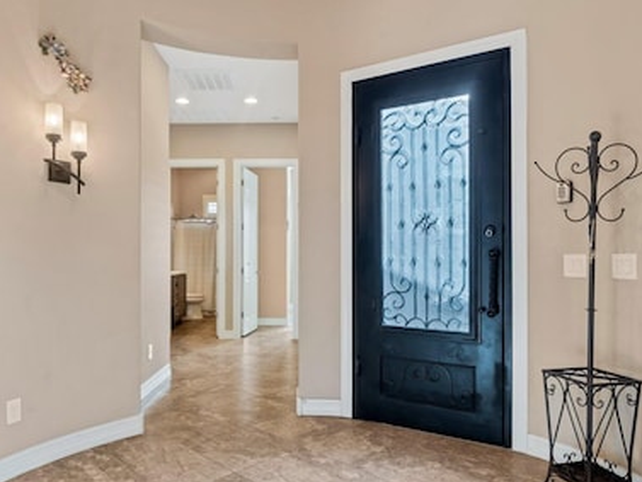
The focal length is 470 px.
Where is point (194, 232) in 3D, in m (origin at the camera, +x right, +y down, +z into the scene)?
(-2.26, -0.15, 8.30)

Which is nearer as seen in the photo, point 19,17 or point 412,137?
point 19,17

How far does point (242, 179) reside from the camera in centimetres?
643

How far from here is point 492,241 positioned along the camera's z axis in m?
2.86

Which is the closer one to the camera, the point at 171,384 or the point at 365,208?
the point at 365,208

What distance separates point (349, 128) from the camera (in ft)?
10.9

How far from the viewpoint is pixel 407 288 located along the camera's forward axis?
316cm

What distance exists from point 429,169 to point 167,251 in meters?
2.61

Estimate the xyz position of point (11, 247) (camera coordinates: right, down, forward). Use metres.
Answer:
(-1.63, 0.04, 2.39)

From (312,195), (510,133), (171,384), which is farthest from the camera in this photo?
(171,384)

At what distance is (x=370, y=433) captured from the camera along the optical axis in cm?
305

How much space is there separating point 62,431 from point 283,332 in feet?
14.1

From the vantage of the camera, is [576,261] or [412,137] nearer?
[576,261]

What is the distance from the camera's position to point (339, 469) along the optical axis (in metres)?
2.53

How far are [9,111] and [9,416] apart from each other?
5.24 ft

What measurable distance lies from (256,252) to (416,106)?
441 cm

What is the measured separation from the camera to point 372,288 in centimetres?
327

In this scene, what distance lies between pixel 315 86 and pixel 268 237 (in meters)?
4.35

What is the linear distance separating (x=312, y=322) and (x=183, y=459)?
123 cm

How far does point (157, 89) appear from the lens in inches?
158

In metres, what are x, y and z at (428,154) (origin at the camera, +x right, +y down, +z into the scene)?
(0.68, -0.56, 3.09)

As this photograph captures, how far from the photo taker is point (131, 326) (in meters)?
3.06

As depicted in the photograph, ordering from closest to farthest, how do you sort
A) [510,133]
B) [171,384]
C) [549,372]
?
[549,372] → [510,133] → [171,384]
